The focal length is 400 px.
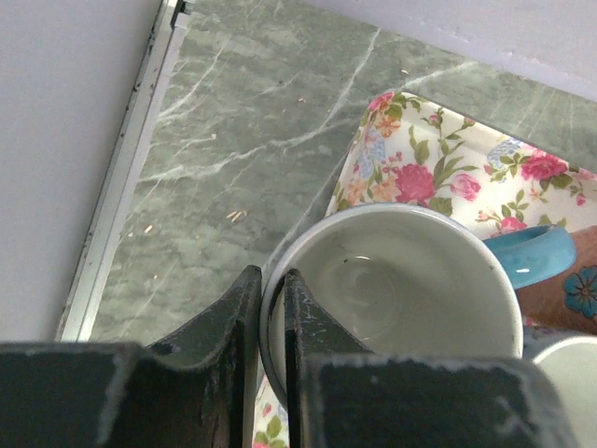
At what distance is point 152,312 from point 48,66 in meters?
0.135

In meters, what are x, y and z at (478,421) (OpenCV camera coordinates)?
(0.014, 0.015, 0.031)

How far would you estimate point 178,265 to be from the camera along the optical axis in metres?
0.234

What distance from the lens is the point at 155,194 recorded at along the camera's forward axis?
0.235 m

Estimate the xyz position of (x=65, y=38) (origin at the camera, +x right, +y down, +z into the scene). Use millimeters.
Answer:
(-105, -84, 179)

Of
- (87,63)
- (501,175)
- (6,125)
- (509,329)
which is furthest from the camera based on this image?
(501,175)

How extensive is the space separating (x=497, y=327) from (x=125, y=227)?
0.643ft

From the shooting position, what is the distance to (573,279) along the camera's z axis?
0.196m

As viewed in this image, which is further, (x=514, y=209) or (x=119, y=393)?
(x=514, y=209)

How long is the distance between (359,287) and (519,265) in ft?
0.217

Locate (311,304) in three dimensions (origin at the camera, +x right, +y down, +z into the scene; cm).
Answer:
(0.3, 2.1, 10.4)

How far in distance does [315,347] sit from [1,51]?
155 mm

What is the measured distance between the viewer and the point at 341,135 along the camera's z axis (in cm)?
25.2

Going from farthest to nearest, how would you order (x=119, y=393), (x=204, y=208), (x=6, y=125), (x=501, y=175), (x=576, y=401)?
(x=501, y=175)
(x=204, y=208)
(x=576, y=401)
(x=6, y=125)
(x=119, y=393)

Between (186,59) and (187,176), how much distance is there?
0.236ft

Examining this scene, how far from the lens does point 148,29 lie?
263 millimetres

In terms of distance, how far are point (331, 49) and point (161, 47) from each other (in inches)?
4.29

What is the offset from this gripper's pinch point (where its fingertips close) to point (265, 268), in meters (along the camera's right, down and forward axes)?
(-0.011, 0.008, 0.092)

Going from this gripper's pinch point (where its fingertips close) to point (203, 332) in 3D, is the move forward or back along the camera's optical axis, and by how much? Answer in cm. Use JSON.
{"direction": "back", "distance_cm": 6.4}

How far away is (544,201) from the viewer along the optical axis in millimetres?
265

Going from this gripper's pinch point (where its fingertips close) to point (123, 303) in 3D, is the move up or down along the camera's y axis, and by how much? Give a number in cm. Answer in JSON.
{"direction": "down", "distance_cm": 2.7}

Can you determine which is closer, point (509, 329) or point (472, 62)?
point (509, 329)

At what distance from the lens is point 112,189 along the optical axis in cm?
24.6

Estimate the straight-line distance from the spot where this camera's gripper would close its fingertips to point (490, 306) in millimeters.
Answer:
77

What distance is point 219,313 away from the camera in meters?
0.097

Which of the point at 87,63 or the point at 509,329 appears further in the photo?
the point at 87,63

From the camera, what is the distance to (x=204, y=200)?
0.782 ft
